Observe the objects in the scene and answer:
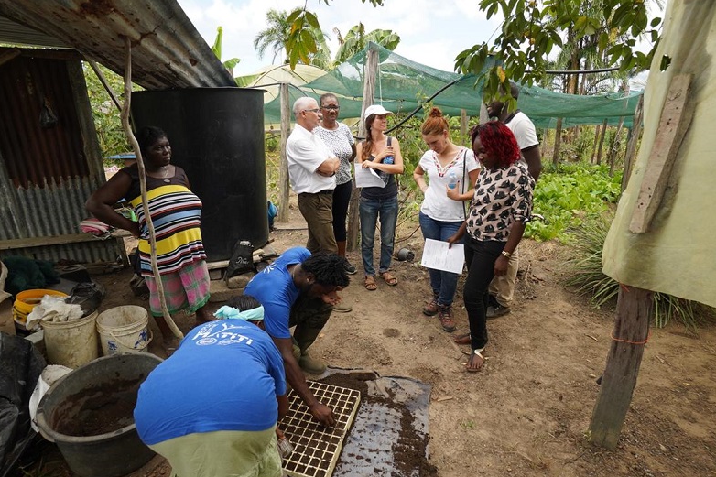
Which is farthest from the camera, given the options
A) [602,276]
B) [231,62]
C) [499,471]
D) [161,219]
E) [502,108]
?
[231,62]

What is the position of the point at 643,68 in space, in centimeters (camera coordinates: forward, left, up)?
(206, -149, 89)

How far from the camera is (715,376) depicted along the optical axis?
10.2ft

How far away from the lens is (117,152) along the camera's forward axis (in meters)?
8.68

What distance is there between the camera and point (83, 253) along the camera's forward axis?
4541 mm

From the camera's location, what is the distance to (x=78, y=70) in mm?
4065

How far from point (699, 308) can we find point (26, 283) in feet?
21.2

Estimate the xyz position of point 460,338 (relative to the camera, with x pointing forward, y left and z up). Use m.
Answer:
(3.58, -0.94, -0.92)

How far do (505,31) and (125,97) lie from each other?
6.25 ft

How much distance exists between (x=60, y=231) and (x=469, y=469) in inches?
186

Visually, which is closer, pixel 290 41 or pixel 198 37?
pixel 290 41

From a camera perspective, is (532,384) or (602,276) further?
(602,276)

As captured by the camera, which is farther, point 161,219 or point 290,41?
point 161,219

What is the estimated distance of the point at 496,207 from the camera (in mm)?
2873

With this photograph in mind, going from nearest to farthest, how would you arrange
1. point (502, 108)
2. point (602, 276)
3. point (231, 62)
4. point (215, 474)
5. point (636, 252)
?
point (215, 474)
point (636, 252)
point (502, 108)
point (602, 276)
point (231, 62)

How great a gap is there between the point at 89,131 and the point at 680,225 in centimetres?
515

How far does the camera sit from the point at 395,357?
3360 millimetres

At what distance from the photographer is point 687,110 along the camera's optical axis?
161 centimetres

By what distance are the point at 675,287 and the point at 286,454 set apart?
212cm

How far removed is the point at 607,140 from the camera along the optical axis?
17042 millimetres

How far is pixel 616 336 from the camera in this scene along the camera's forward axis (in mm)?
2226

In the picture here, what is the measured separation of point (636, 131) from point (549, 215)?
166 cm

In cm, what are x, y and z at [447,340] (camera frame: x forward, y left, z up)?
(360, -83, -95)
